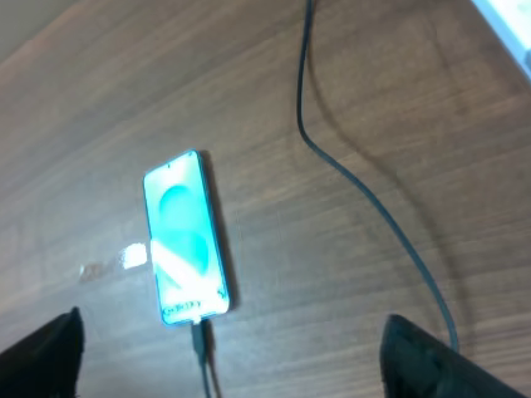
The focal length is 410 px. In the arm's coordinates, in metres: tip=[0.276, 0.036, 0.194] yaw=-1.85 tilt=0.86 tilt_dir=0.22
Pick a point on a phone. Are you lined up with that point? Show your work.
Phone: at (183, 244)
Spot straight below the gripper: (381, 319)
Offset right in the image ≈ -0.159 m
Offset up in the image ≈ 0.060 m
Image right, in the arm's axes = (cos(yaw), sin(yaw)) = (cos(-1.85), sin(-1.85)) = (-0.276, -0.961)
Image up, in the arm's axes = (-sin(yaw), cos(yaw)) = (0.961, -0.276)
Move = offset right * image right + offset up * image up = -0.159 * (-0.276, -0.961) + 0.060 * (0.961, -0.276) = (0.102, 0.136) m
Goal = tip + move = (0.276, 0.036) + (0.102, 0.136) = (0.378, 0.172) m
Distance to move = sqrt(0.102^2 + 0.136^2) = 0.170 m
Lined up (within 0.02 m)? 0.170 >= 0.02, so no
